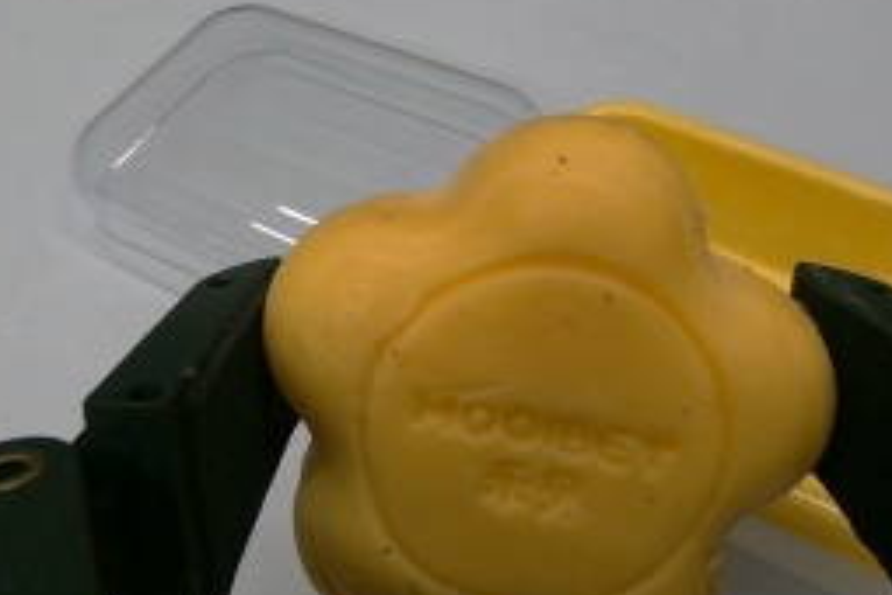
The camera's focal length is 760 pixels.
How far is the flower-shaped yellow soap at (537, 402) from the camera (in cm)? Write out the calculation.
Real span ≈ 5.2 cm
Edges: (320, 590), (712, 252)
Span in the image = √((712 - 320)² + (590 - 252)²) = 518 px
Depth = focal length · real span / span in the image = 760 · 5.2 / 518 = 7.6 cm
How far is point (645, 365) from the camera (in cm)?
6.9
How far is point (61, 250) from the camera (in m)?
0.230
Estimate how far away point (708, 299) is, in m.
0.070
